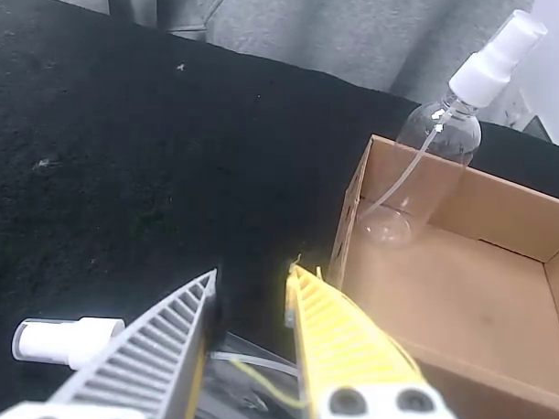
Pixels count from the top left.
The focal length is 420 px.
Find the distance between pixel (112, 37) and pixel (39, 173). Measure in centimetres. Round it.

~21 centimetres

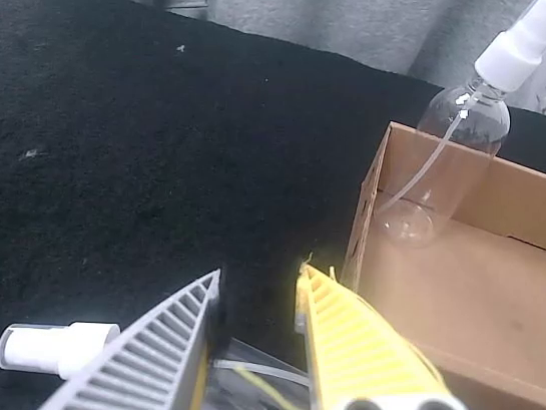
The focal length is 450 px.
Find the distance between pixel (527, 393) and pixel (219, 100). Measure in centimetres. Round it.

~29 centimetres

